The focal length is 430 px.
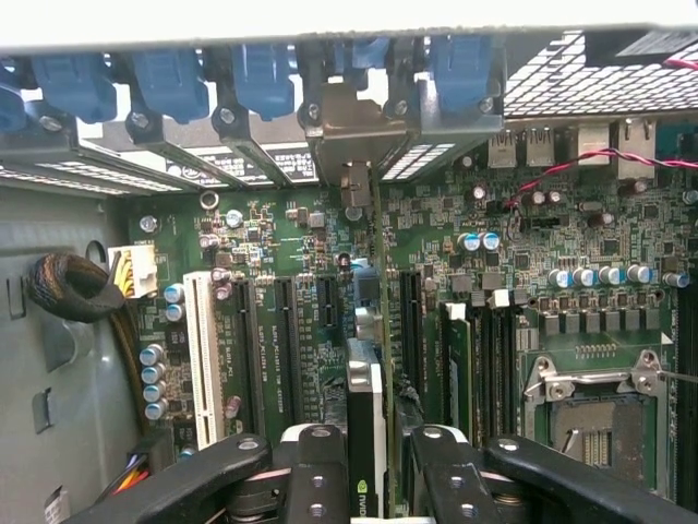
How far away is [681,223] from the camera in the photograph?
8.52 inches

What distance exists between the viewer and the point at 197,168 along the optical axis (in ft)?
0.465

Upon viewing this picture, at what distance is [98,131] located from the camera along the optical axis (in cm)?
10.6

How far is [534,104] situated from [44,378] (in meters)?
0.208

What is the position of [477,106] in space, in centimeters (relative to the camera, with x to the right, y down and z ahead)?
(3.1, -3.8, 10.1)

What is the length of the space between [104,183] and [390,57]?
0.119 metres

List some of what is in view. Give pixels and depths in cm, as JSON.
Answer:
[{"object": "motherboard", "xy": [480, 251], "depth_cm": 21.4}, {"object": "gpu", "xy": [364, 437], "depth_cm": 13.1}]

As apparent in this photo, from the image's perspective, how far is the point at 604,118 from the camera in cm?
17.9

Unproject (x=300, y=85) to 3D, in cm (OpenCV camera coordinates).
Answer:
(-1.1, -4.2, 9.9)

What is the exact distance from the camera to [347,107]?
4.00 inches

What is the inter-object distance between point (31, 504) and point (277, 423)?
0.102 metres

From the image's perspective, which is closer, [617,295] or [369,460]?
[369,460]

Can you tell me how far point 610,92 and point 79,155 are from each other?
167 mm

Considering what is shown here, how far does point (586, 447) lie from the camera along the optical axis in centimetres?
22.2

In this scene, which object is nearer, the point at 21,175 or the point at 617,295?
the point at 21,175

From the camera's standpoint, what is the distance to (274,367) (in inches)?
8.50

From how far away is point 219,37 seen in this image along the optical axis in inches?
2.42
